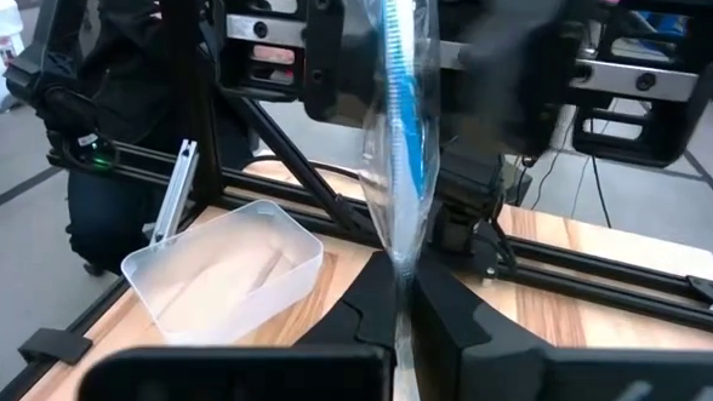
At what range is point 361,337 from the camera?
2.43 inches

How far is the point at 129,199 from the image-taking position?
0.99 metres

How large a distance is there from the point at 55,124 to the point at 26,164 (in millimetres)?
1919

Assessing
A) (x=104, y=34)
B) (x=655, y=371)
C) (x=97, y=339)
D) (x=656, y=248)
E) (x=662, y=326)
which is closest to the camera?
(x=655, y=371)

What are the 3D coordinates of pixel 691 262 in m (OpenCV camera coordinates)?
(0.507, 0.093, 0.580)

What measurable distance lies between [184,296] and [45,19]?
478 mm

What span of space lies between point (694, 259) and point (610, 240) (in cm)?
12.2

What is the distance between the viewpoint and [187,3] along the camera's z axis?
42.7 cm

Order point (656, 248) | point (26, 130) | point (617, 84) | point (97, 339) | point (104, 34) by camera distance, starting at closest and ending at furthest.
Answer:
point (617, 84), point (97, 339), point (656, 248), point (104, 34), point (26, 130)

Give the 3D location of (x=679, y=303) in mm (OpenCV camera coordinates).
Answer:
(417, 133, 496)

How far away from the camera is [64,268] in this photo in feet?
5.04

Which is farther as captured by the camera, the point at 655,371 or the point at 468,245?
the point at 468,245

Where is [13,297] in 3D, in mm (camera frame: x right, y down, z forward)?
(-1217, 345, 1412)

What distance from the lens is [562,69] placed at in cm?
12.4

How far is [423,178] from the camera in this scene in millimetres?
98

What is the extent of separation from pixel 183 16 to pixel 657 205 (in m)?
2.61

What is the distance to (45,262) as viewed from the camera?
1.55 m

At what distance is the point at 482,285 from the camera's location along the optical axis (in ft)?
1.70

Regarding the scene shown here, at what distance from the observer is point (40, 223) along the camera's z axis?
1.72m

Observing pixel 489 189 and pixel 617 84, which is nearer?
pixel 617 84

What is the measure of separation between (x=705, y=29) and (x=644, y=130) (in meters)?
0.04

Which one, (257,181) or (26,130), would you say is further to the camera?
(26,130)

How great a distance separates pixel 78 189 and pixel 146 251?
2.357 ft
